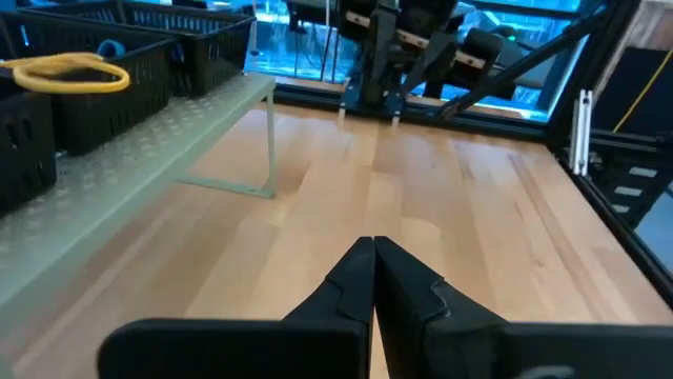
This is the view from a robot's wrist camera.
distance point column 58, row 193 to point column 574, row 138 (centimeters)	70
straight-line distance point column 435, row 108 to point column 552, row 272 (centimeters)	41
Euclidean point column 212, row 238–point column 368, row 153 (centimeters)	29
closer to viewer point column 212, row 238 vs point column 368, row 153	point column 212, row 238
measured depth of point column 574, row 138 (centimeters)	59
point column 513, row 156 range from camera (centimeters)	61
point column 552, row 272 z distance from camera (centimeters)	38
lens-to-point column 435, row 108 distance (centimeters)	69
